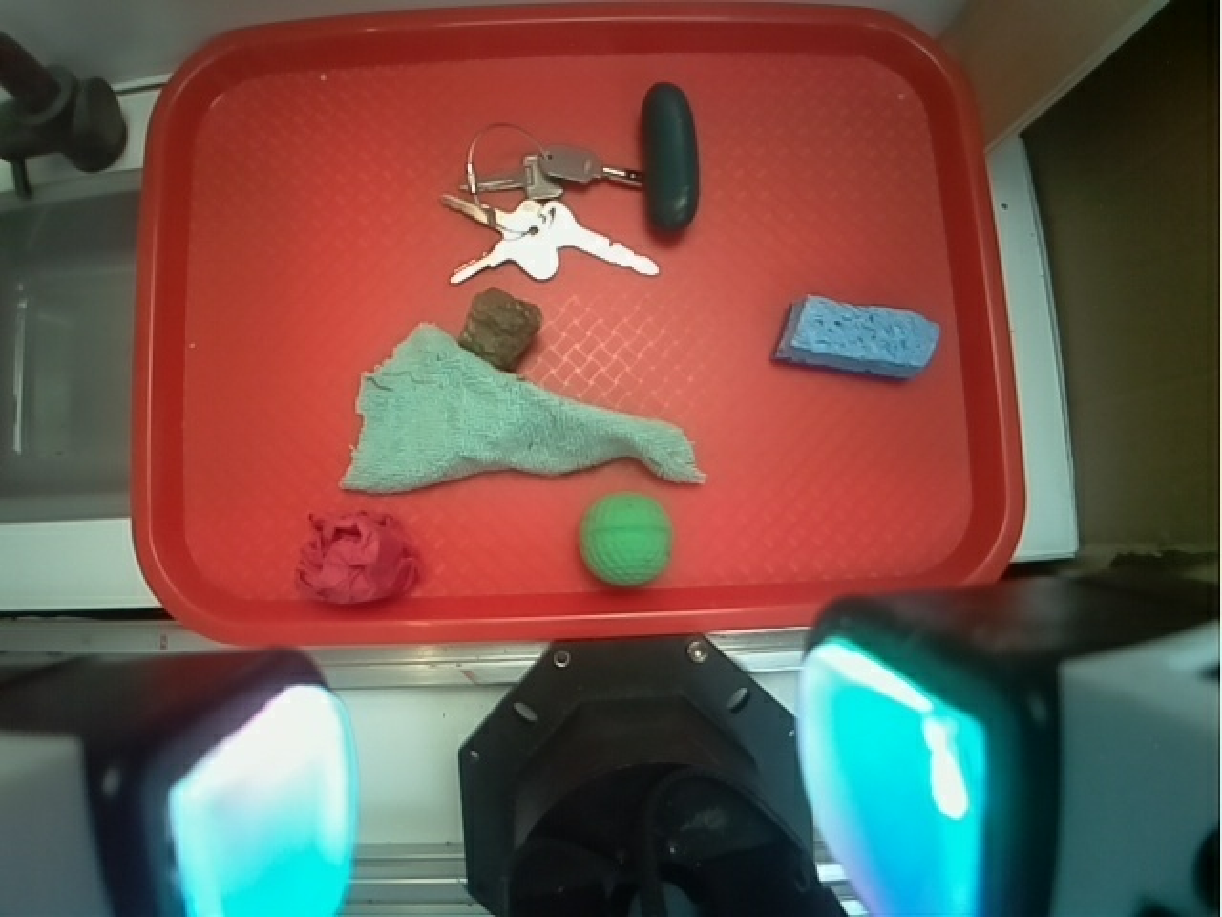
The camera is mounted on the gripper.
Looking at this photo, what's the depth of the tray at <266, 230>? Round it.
approximately 13 in
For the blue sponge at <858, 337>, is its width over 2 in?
no
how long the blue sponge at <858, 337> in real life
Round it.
approximately 3 in
